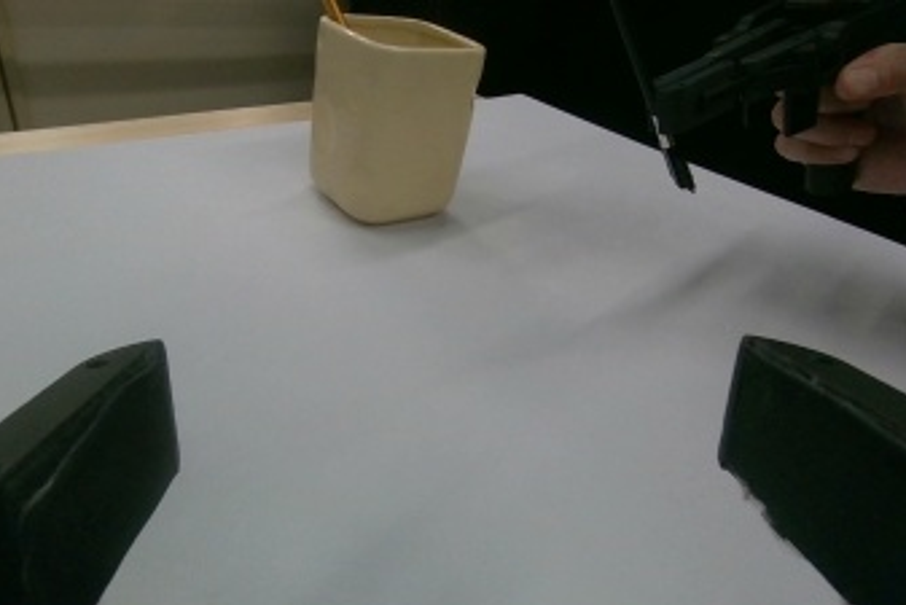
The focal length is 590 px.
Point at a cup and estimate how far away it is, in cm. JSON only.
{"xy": [399, 68], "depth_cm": 31.5}
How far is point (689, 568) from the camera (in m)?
0.208
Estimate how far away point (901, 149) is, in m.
0.313
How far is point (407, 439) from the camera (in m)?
0.237
